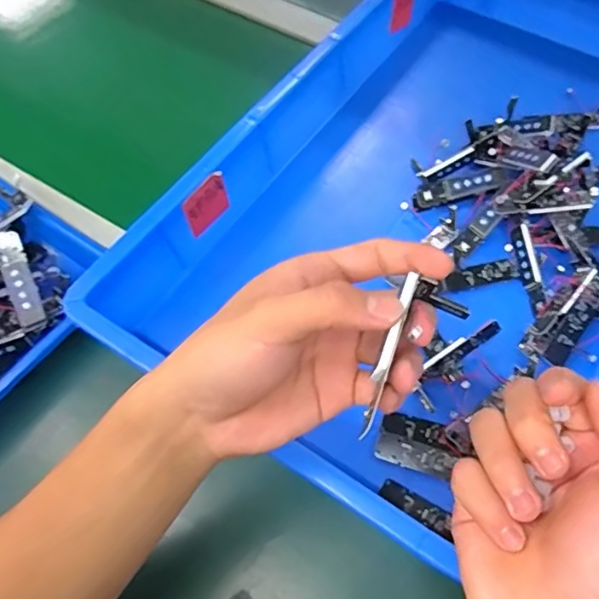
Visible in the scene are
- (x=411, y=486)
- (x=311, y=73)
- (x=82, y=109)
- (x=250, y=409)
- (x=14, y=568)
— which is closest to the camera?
(x=250, y=409)

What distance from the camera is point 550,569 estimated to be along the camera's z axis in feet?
0.689

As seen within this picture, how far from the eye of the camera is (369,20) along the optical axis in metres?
0.560

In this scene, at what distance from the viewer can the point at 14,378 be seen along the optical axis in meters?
0.459

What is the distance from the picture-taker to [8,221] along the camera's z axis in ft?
1.714

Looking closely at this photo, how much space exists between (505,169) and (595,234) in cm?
9.6

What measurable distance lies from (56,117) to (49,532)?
2.045 metres

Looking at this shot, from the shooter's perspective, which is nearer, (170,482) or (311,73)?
(170,482)

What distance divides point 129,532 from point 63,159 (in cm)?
211.4

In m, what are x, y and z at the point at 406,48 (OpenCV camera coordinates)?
(0.118, -0.275, 0.616)

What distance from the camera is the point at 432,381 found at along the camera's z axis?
1.370 ft

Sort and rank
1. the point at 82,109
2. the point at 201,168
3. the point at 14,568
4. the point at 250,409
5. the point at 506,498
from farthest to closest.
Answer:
the point at 82,109 > the point at 201,168 > the point at 14,568 > the point at 250,409 > the point at 506,498

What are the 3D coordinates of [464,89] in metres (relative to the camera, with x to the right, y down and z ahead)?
(0.171, -0.217, 0.571)

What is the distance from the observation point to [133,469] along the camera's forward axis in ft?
0.918

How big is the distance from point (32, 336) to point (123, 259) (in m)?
0.104

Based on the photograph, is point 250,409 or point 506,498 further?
point 250,409

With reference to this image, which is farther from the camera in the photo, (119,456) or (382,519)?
(382,519)

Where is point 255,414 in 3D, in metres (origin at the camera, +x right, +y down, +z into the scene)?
(-0.019, 0.053, 0.267)

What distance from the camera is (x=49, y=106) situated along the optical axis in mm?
2045

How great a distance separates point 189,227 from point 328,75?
20.5cm

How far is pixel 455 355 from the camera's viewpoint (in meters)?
0.412

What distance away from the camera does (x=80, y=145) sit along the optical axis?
2.166 metres

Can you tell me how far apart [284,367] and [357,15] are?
16.68 inches
